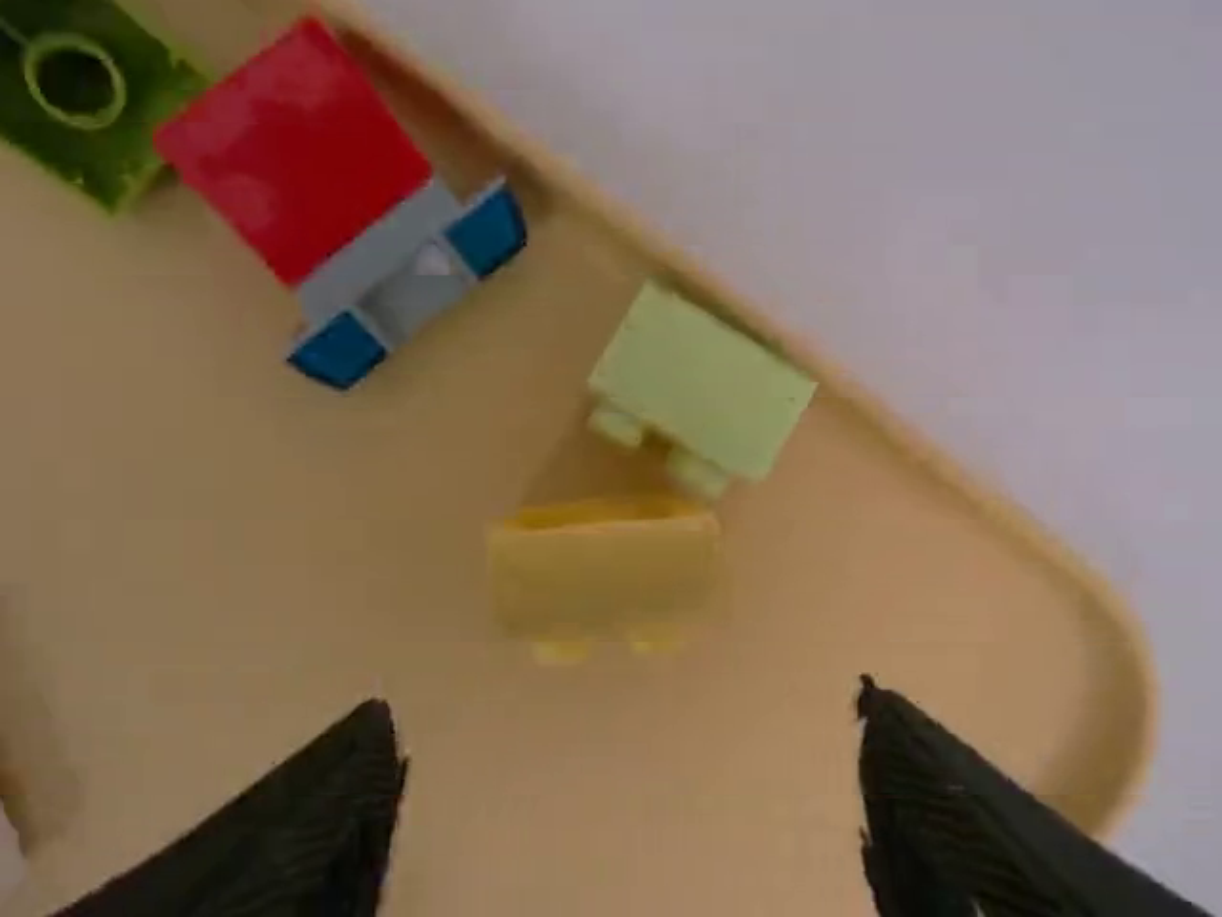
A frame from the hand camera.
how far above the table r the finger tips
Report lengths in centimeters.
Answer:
5.8 cm
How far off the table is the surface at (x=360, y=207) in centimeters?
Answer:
2.5 cm
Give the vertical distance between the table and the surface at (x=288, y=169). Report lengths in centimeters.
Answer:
3.0 cm
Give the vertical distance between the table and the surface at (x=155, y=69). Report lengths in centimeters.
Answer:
1.9 cm
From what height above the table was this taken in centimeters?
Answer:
15.2 cm
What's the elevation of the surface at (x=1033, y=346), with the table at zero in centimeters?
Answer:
0.0 cm
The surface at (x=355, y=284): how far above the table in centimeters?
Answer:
2.2 cm
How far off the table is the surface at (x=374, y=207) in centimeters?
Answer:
2.5 cm
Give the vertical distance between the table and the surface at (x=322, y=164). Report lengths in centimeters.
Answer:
2.9 cm
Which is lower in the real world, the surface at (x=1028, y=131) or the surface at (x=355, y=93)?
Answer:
the surface at (x=1028, y=131)
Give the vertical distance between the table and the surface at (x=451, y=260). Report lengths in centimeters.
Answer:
1.8 cm
